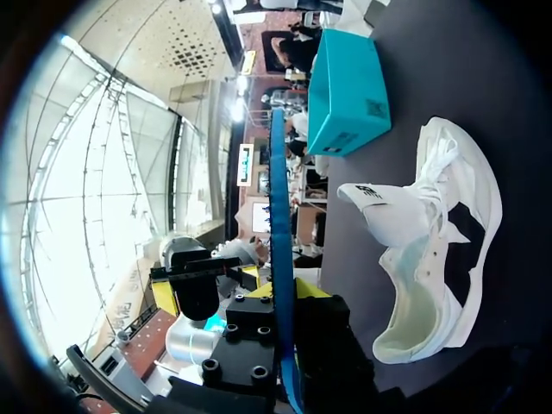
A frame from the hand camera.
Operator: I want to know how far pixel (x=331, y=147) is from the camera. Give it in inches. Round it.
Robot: ~22 inches.
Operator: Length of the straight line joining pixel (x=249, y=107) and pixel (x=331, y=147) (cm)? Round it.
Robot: ~639 centimetres.
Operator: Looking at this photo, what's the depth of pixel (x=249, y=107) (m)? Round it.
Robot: ~5.63 metres.
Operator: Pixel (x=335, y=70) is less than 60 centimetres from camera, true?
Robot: Yep.
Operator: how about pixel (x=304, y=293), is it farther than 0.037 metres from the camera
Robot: Yep.
